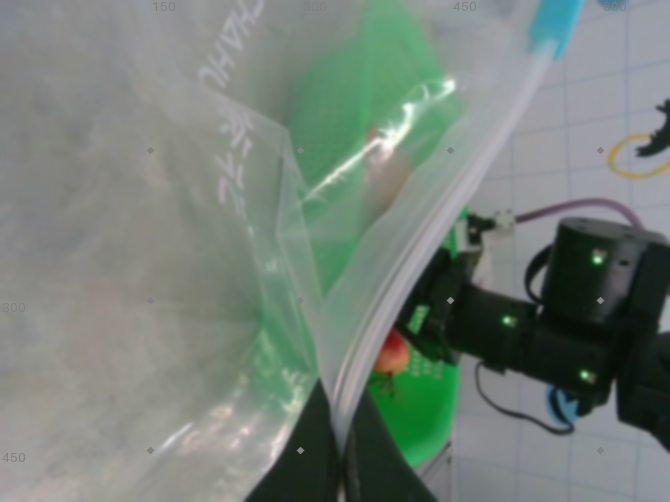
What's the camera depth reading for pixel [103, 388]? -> 8.8 in or so.
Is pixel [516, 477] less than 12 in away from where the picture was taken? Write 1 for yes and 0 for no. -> 0
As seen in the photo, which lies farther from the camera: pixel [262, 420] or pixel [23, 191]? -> My answer is pixel [262, 420].
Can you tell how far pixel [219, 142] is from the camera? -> Estimated at 11.7 in.
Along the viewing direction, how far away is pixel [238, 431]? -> About 12.1 in from the camera.
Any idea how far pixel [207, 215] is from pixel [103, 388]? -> It comes to 4.9 in.
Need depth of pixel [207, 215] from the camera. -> Roughly 11.3 in.
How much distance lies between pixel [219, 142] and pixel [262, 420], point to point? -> It's about 8.6 in.
